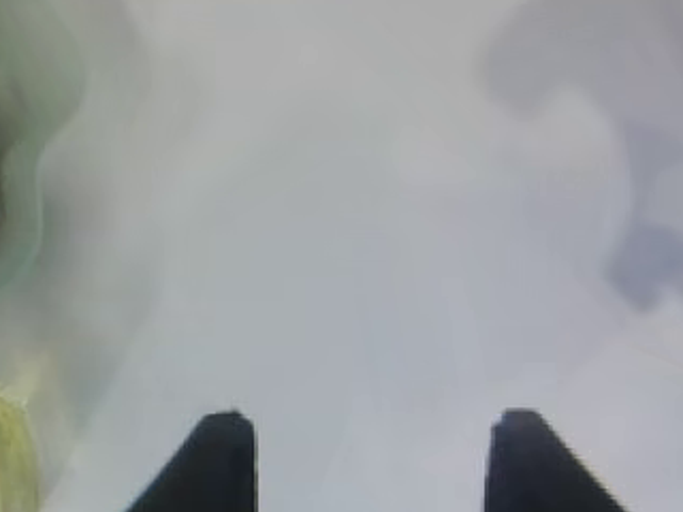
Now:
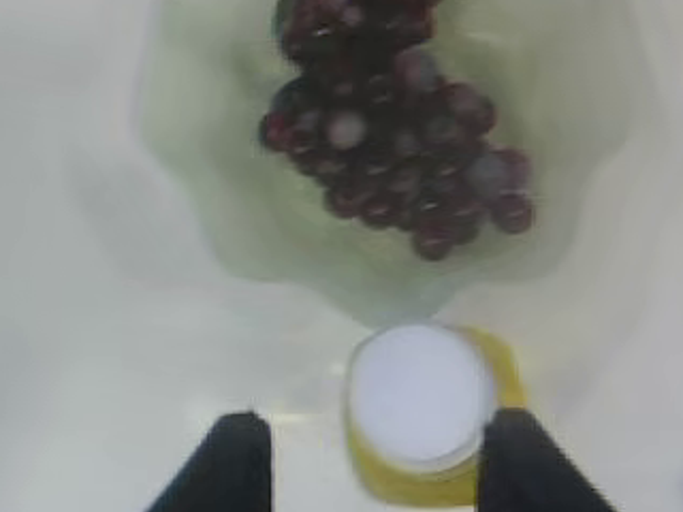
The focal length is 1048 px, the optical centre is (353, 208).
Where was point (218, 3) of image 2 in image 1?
out of view
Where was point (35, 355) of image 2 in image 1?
out of view
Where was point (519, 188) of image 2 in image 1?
out of view
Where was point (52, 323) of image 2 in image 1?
out of view
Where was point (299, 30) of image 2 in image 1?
out of view
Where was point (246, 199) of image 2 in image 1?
out of view
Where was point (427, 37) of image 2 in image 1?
out of view
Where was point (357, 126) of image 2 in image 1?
out of view
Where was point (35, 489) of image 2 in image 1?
out of view
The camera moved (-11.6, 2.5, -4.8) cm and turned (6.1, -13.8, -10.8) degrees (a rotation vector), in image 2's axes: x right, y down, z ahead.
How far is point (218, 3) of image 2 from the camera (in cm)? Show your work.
Same point in image 1: out of view, so can't triangulate
Depth by eye: about 50.6 cm
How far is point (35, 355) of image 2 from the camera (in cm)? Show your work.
Same point in image 1: out of view, so can't triangulate
Depth by eye: about 51.1 cm
